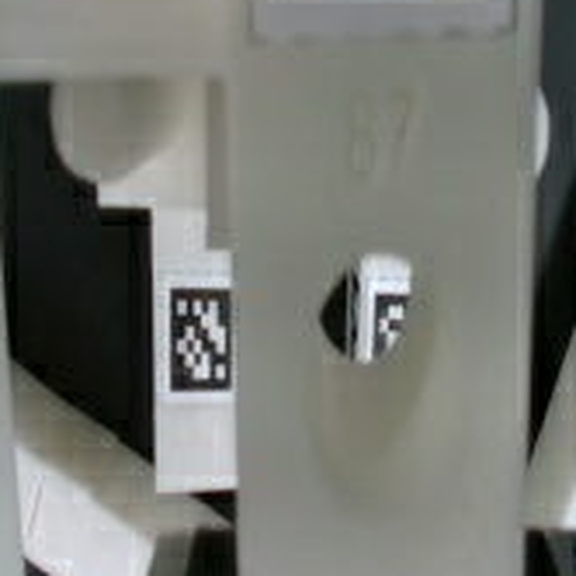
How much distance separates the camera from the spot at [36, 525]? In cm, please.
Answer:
Close to 19.0 cm.
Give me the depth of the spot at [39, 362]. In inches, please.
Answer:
The camera is 8.5 in from the spot at [39, 362].
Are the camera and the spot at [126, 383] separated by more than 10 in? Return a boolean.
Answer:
false
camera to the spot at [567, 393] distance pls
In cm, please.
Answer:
20.4 cm from the camera.
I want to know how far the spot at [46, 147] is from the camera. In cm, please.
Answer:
It's about 20.6 cm away.
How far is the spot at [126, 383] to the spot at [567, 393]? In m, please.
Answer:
I get 0.169 m.
